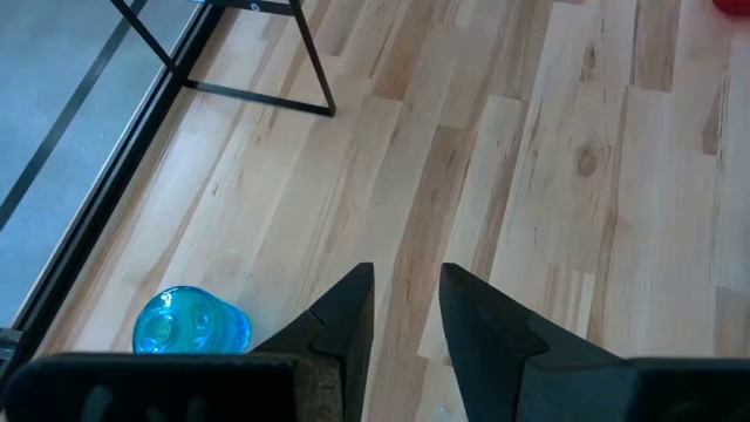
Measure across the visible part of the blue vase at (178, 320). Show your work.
Actual size ≈ 9.1 cm
Endpoints: (137, 320), (247, 320)
Size in pixels = 247 - 137 = 110 px
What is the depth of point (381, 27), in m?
0.460
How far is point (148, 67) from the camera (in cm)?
164.1
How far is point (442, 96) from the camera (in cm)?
41.6
